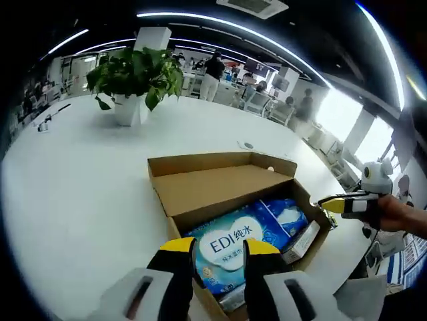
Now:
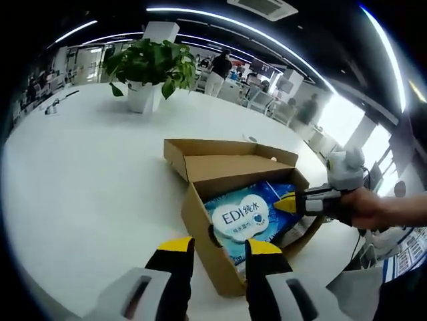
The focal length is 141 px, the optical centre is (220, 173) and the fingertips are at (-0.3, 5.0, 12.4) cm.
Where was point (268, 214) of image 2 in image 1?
[262, 238]
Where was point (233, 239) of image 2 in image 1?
[223, 267]
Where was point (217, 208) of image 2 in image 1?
[204, 235]
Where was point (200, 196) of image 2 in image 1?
[179, 228]
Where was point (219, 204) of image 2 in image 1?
[207, 231]
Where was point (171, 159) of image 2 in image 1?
[151, 184]
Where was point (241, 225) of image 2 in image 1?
[232, 252]
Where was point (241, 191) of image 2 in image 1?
[231, 214]
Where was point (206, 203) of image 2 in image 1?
[192, 231]
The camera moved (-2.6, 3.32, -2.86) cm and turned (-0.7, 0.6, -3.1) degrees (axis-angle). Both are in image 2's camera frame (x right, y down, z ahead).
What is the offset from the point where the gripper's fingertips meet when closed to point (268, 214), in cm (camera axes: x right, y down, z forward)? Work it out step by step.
In image 1: (262, 238)
Lens distortion: too large to triangulate
Depth: about 24.4 cm
Right of the camera: about 9.0 cm
Down from the camera: about 7.6 cm
From the fingertips = (right, down, depth) - fingertips = (9.0, 7.6, 24.4) - (-0.3, 5.0, 12.4) = (9.3, 2.6, 12.0) cm
Between the fingers? no
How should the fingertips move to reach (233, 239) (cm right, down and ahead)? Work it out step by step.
In image 1: (223, 267)
Lens distortion: too large to triangulate
Depth: about 20.0 cm
Right of the camera: about 2.1 cm
Down from the camera: about 10.0 cm
From the fingertips = (right, down, depth) - fingertips = (2.1, 10.0, 20.0) - (-0.3, 5.0, 12.4) = (2.4, 5.0, 7.6) cm
Between the fingers? no
